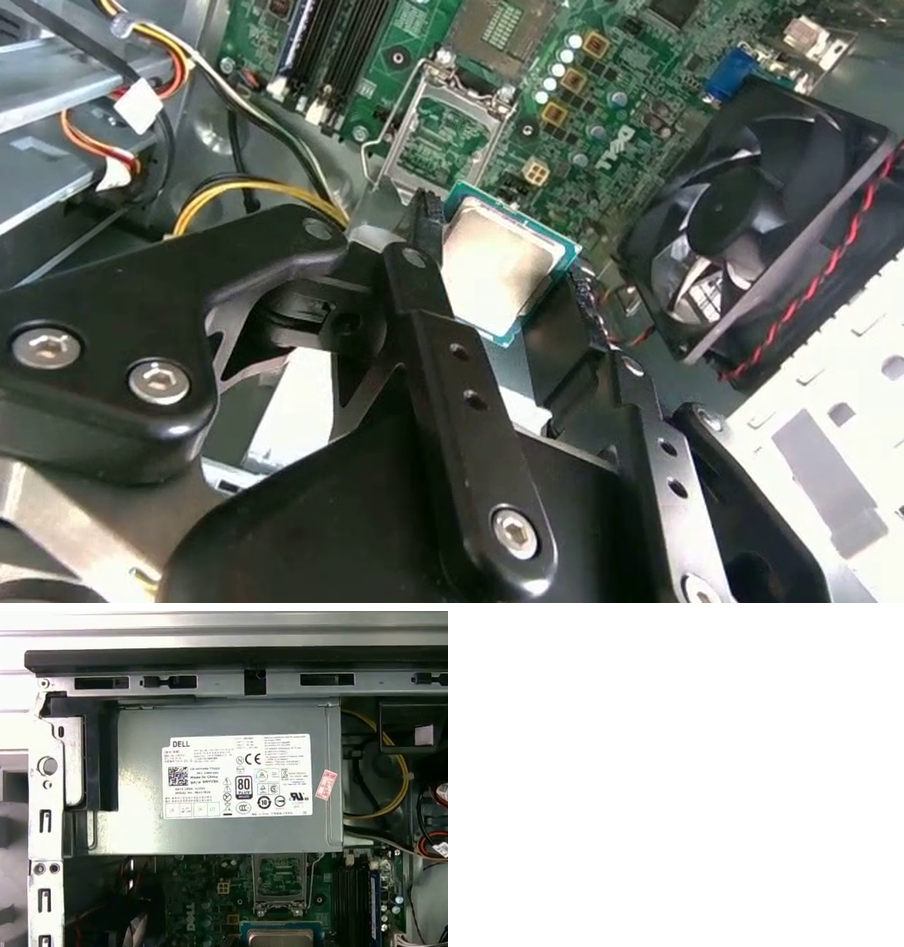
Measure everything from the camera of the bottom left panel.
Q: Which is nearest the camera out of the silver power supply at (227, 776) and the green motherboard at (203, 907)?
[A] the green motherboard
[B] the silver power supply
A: B
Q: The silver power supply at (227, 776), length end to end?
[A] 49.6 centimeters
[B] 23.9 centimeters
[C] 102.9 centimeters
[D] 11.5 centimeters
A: D
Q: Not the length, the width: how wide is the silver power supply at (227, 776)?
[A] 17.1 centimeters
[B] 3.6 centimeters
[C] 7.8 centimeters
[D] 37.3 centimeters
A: C
